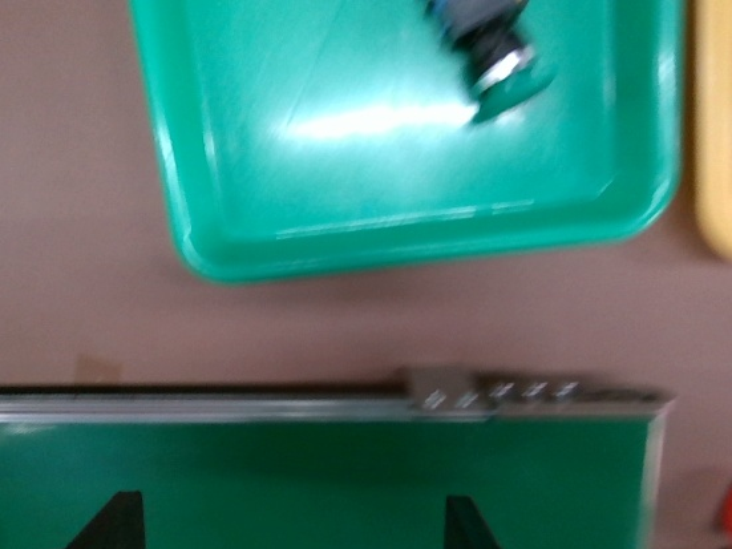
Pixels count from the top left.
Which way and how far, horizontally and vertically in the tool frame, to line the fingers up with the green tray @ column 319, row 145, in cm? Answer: 0.5 to the right; 14.0 up
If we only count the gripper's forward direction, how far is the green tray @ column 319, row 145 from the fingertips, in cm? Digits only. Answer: 13.0
